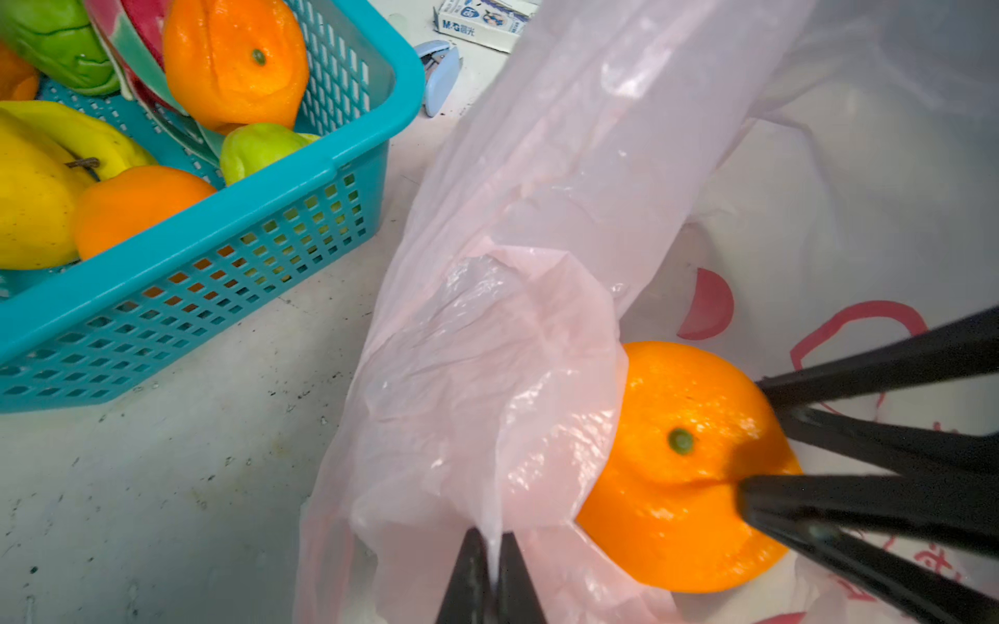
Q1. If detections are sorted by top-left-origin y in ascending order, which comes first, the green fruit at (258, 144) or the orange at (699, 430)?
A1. The green fruit

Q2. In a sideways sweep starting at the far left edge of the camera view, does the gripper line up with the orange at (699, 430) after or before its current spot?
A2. After

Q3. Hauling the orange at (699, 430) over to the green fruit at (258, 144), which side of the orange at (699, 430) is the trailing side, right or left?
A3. Right

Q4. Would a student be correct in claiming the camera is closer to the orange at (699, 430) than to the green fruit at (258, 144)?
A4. Yes

